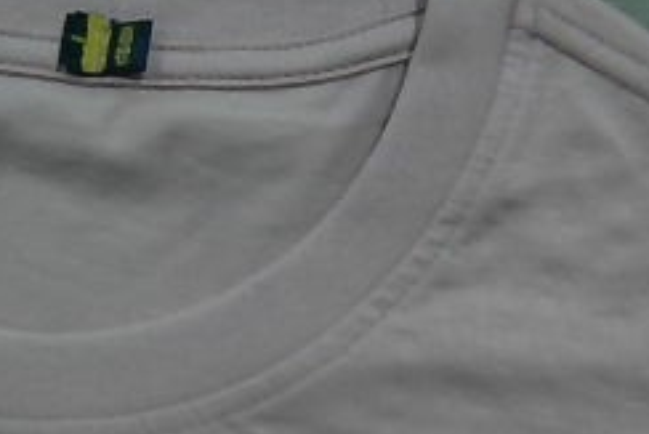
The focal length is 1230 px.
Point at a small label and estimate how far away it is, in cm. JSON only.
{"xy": [102, 46], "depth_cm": 23.7}
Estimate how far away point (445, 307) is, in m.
0.225
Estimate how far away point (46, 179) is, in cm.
23.5
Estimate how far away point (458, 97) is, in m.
0.231
